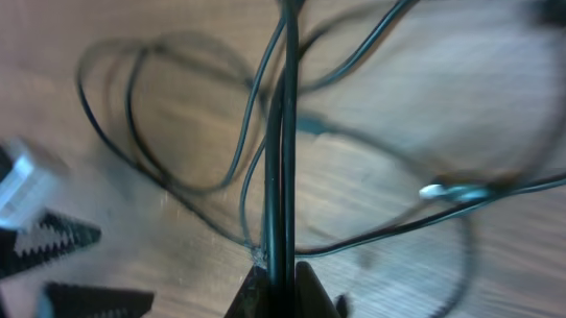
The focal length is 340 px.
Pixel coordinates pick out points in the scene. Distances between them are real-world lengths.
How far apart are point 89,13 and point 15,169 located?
193mm

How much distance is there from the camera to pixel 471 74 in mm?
180

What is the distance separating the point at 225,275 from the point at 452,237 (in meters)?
0.182

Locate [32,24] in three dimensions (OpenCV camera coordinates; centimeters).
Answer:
(-26.4, -14.2, 35.8)

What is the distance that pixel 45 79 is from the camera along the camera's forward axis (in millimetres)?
364

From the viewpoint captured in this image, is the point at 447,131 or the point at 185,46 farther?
the point at 185,46

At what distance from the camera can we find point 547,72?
164 millimetres

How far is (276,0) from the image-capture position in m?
0.226

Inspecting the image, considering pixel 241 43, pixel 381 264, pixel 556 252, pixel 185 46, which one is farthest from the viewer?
pixel 185 46

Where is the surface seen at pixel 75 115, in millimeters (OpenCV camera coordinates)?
(-212, -45, 348)

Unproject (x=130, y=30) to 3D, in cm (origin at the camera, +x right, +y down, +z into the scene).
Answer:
(-13.3, -11.2, 29.4)

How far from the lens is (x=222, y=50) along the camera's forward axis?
0.253 m

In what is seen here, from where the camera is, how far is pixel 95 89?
0.327m

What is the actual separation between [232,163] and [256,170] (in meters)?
0.022

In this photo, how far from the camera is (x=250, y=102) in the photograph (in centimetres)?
24.9

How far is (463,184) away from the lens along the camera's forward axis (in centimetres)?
19.1

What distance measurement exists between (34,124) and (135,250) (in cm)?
19.3

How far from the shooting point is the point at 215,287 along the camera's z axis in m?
0.295

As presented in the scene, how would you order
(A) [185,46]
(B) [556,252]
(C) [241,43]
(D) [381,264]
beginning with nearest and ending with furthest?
(B) [556,252] < (D) [381,264] < (C) [241,43] < (A) [185,46]

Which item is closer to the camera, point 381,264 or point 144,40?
point 381,264

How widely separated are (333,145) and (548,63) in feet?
0.402

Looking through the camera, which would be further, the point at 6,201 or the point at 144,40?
the point at 144,40

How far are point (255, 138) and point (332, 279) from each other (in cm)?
11.6
